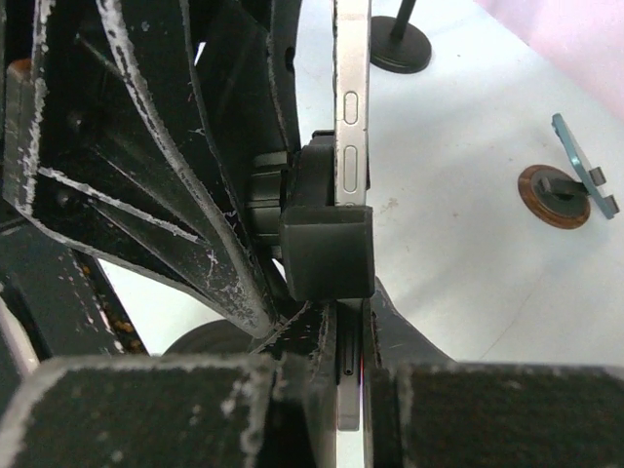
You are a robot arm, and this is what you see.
the black clamp stand near (325, 250) depth (from camera) (millimeters): 99
lens-to-pixel (170, 52) distance (millimeters): 98
distance pixel (440, 108) to the black clamp stand near (325, 250) (millimeters): 497
depth margin pixel (440, 108) over pixel (403, 196) (millimeters): 89
depth of pixel (237, 98) (millimeters): 139
sensor-to-pixel (261, 222) distance (millimeters): 129
pixel (589, 139) or pixel (32, 203) in front: pixel (32, 203)
